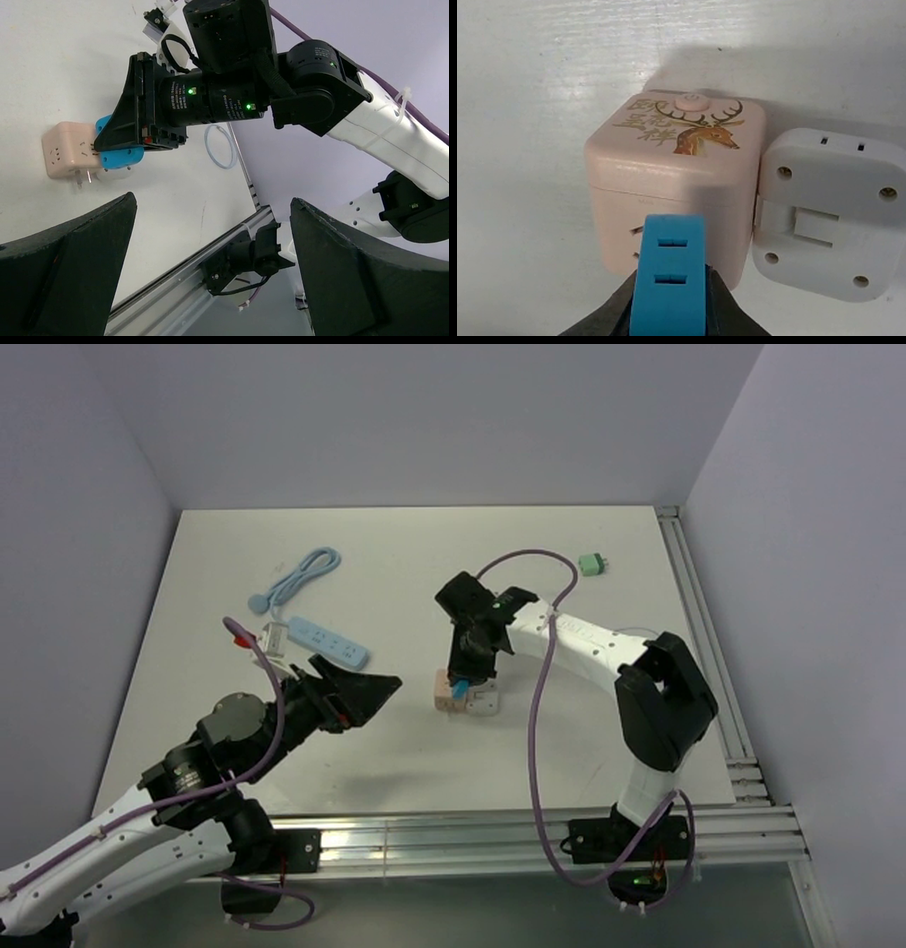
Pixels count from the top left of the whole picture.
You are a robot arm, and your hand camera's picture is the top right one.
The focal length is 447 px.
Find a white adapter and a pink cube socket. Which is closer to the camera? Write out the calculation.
White adapter: pixel (836, 227), depth ≈ 16.7 cm
Pink cube socket: pixel (672, 172), depth ≈ 14.0 cm
Compare the depths: 14.0 < 16.7
Closer: pink cube socket
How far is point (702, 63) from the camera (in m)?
0.176
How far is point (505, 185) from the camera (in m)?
0.242
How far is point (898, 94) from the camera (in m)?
0.163
